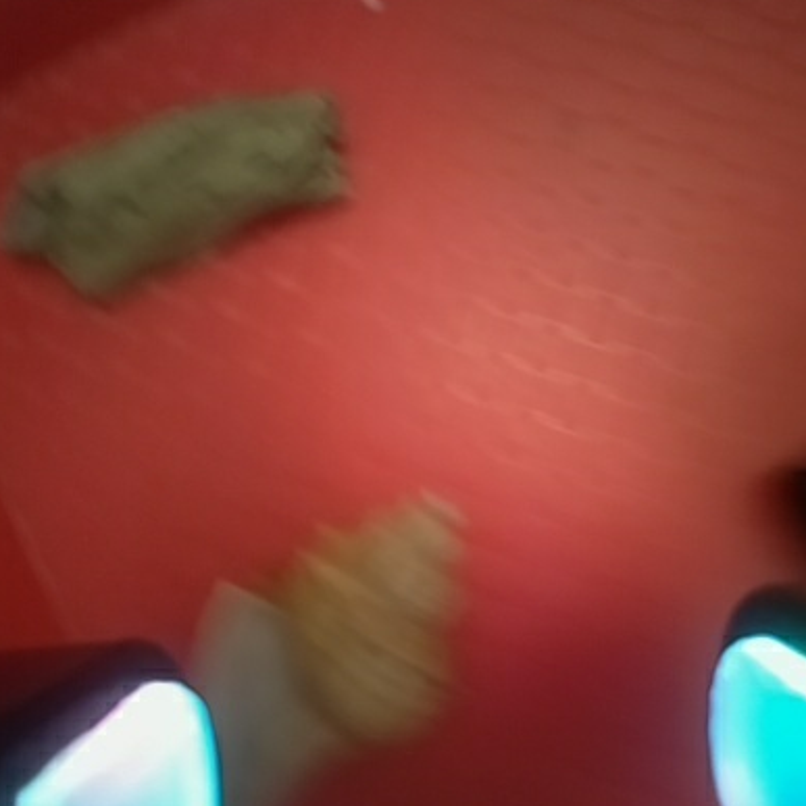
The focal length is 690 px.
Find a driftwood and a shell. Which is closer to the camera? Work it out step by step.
Driftwood: pixel (175, 190), depth ~ 11.9 cm
Shell: pixel (363, 611), depth ~ 9.8 cm
Comparison: 9.8 < 11.9
Answer: shell
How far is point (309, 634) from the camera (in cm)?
9.9
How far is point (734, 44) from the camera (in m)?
0.13
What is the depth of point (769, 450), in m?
0.12
